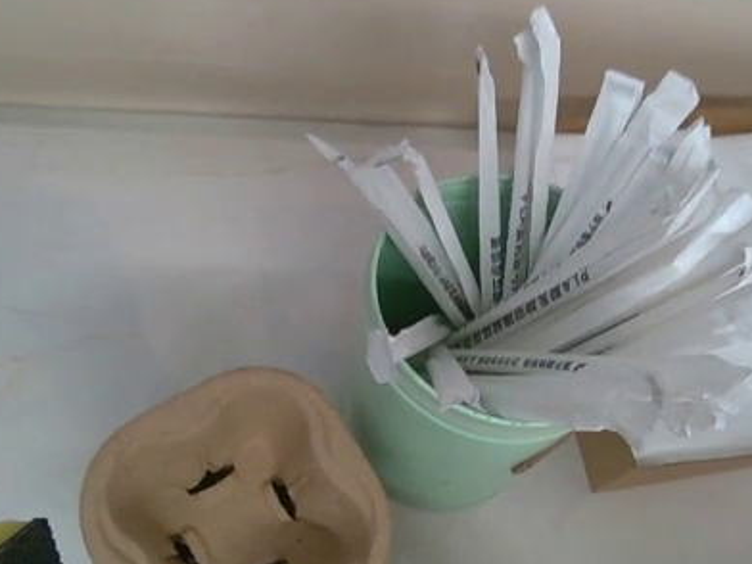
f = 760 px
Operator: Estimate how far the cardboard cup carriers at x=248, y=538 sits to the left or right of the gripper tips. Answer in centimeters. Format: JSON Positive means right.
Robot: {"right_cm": -6.7}
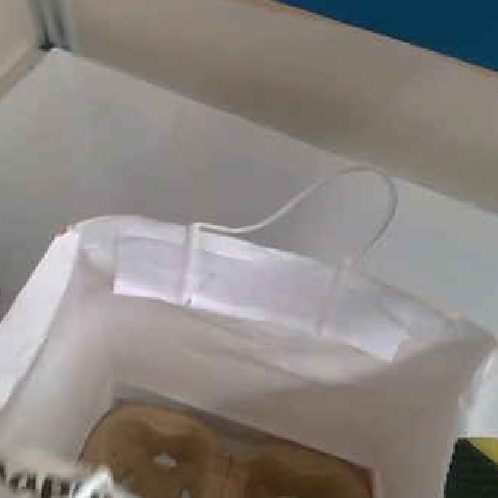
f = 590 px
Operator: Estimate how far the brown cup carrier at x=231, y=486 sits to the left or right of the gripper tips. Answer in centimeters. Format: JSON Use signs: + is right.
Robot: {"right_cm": 2.4}
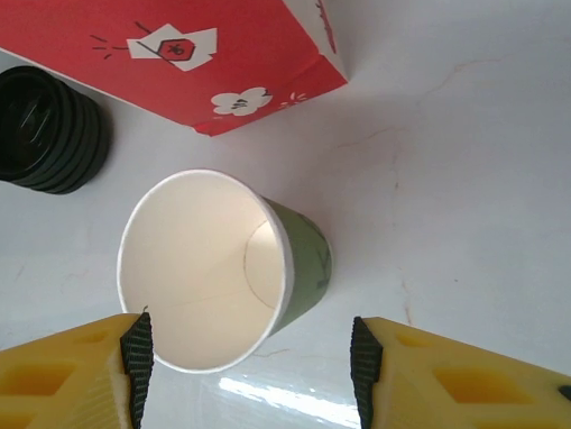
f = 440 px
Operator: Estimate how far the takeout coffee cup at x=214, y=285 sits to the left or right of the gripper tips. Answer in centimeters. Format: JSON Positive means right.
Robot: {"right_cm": -2.1}
